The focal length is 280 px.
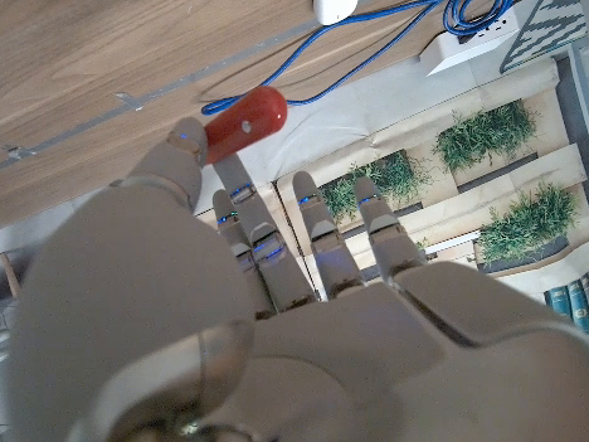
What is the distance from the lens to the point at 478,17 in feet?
1.632

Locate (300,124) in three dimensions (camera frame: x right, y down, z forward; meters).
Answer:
(0.008, -0.202, 0.650)

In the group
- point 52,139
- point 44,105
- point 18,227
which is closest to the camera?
point 44,105

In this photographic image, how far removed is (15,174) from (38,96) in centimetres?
22.2

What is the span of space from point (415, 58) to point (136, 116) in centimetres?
59.1

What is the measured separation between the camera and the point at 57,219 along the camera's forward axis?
0.615 metres

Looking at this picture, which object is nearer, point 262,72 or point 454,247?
point 262,72

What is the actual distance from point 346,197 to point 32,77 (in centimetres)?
56.9

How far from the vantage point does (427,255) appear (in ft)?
2.286

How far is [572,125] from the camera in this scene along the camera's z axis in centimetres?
73.3

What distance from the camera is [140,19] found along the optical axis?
0.239 meters

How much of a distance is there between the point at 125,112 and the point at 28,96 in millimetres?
115

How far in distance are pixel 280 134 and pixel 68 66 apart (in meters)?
0.442

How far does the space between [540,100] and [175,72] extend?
2.642ft

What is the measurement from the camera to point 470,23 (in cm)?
47.2

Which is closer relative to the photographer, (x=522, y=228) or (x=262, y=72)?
(x=262, y=72)

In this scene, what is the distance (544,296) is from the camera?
70.3 cm

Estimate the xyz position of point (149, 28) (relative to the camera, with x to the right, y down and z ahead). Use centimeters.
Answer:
(-13.6, -16.4, 25.1)

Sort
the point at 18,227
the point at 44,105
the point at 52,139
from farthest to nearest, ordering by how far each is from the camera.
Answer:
the point at 18,227 → the point at 52,139 → the point at 44,105

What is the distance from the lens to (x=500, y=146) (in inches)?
27.32

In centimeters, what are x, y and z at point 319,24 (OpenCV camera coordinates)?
(2.8, -22.8, 36.8)

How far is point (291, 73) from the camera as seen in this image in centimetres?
46.9

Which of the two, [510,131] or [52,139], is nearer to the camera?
[52,139]
